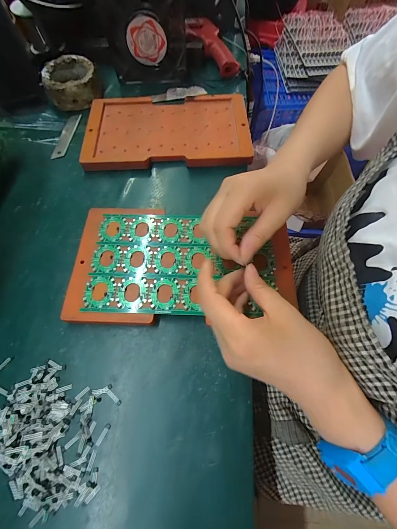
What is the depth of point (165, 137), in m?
0.37
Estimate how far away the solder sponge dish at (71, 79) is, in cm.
40.5
